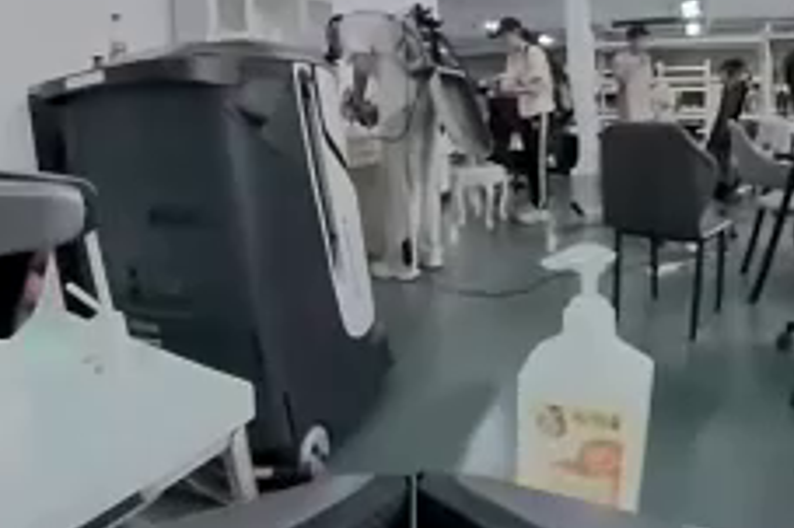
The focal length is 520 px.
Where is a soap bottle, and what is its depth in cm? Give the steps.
Position in the image: (582, 386)
Edge pixels: (524, 368), (652, 382)
Size in the image = √((652 - 524)² + (382 - 368)²) = 129 px
Actual size ≈ 9.6 cm
Distance from the camera = focal length × actual size / size in the image = 520 × 9.6 / 129 = 38.7 cm
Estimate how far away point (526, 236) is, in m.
3.537
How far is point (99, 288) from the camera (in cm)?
77.9
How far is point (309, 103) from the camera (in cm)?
129.0
